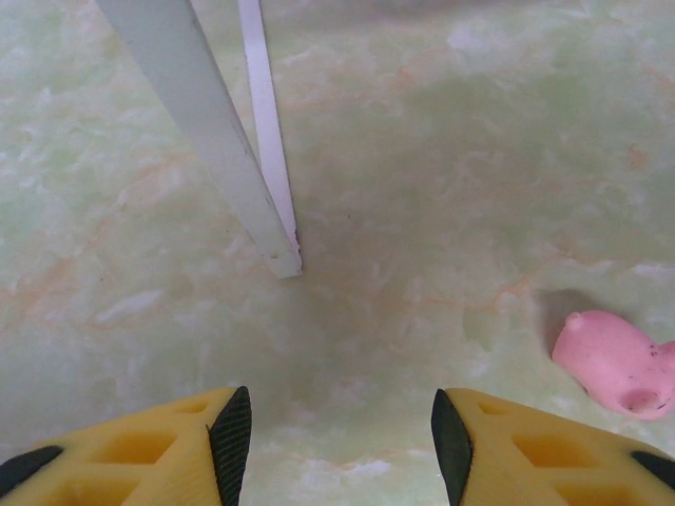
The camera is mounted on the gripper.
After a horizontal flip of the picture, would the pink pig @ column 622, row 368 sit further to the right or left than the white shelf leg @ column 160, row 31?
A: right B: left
B: left
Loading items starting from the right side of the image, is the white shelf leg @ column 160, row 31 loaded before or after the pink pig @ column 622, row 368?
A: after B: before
A: after
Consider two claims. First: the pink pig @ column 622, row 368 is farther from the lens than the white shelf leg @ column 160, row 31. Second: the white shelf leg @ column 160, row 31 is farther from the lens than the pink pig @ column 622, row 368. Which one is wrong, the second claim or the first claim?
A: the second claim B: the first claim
A: the second claim
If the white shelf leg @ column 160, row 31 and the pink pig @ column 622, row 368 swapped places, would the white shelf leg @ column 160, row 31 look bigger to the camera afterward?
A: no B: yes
A: no
